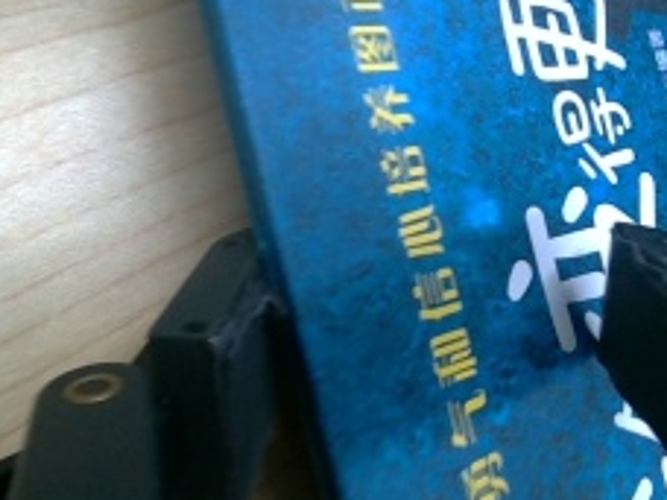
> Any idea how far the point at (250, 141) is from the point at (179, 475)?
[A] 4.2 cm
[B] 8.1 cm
A
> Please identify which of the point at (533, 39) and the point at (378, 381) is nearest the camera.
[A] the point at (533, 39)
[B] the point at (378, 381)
B
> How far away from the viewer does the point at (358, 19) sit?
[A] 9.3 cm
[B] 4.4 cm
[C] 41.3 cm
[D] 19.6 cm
A
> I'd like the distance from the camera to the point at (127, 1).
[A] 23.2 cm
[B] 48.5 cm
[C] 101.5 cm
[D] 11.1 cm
D
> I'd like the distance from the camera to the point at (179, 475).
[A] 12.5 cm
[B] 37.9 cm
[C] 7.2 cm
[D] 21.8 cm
C
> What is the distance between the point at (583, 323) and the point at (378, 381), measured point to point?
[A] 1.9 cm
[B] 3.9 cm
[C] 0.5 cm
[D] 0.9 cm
B
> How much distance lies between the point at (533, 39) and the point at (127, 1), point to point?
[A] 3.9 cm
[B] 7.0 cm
B
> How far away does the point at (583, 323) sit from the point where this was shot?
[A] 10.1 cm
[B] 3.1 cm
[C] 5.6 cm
A
